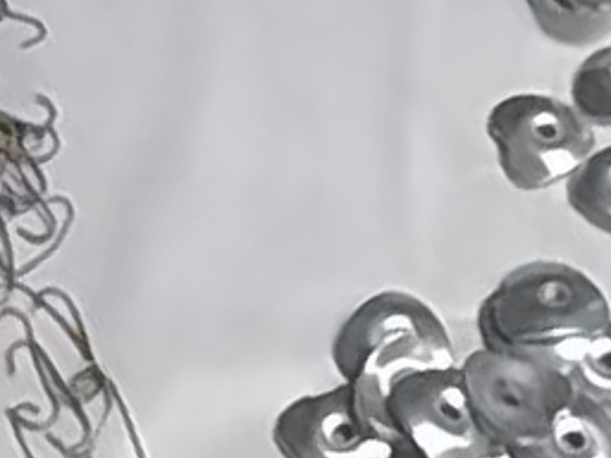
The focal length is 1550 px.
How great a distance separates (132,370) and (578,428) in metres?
0.143

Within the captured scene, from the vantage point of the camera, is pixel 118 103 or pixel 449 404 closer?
pixel 449 404

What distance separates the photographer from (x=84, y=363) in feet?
1.643

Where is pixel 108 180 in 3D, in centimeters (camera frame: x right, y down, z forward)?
(-6.9, -1.7, 53.8)

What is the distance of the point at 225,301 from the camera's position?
516 mm

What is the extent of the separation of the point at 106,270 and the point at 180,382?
49 mm

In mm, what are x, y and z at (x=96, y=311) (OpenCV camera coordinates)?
(-69, 27, 510)

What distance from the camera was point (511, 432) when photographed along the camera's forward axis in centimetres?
48.8

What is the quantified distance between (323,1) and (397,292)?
0.416ft

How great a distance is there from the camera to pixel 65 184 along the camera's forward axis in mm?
535

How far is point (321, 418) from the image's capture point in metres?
0.492

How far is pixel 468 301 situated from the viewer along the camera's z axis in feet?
1.729

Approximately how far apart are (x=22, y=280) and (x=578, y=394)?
0.611 ft

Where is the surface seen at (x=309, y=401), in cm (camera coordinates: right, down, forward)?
(0.1, 5.5, 49.6)

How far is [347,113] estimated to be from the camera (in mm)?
561

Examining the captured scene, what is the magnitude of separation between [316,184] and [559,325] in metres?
0.098

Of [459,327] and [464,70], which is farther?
[464,70]

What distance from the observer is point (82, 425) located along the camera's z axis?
49.0 cm

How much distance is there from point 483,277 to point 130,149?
0.131m

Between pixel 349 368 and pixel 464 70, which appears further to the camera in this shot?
pixel 464 70

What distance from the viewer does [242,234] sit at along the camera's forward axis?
20.93 inches
